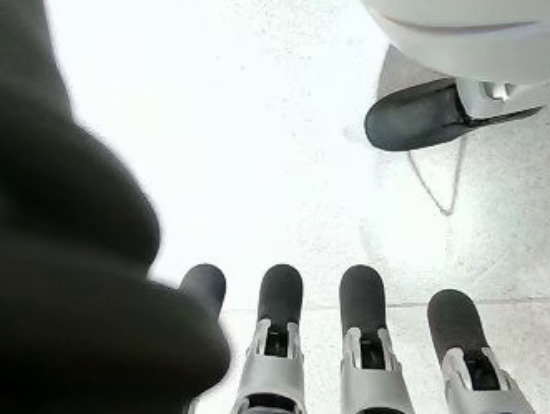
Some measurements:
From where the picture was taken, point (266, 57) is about 58 cm away.
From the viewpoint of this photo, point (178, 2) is 59 cm away.
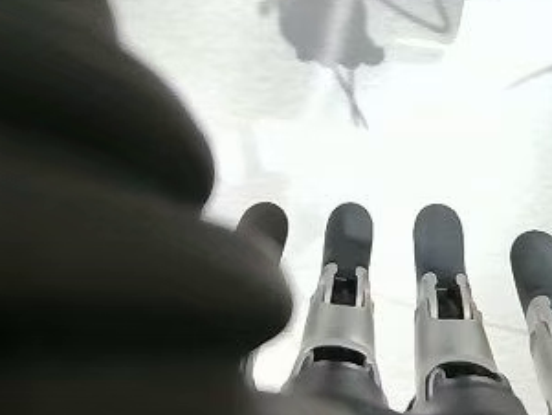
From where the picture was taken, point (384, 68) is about 51 cm away.
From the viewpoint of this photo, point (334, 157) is 54 cm away.
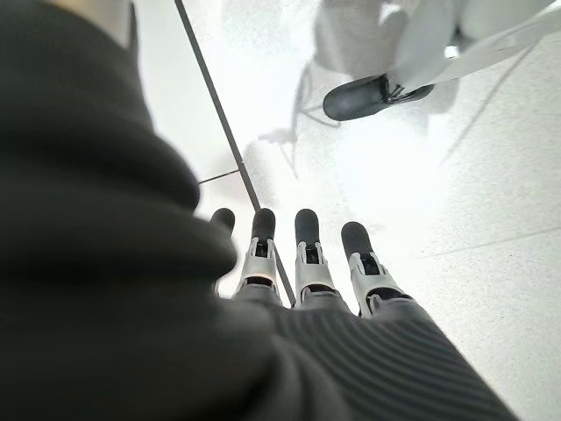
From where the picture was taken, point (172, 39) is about 45 cm away.
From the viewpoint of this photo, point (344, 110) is 46 cm away.
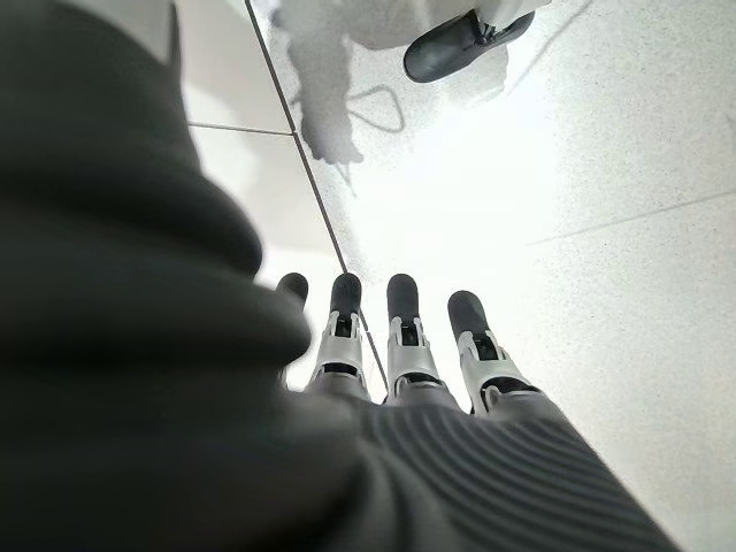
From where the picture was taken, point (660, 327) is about 57 cm away.
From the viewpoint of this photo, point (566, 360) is 63 cm away.
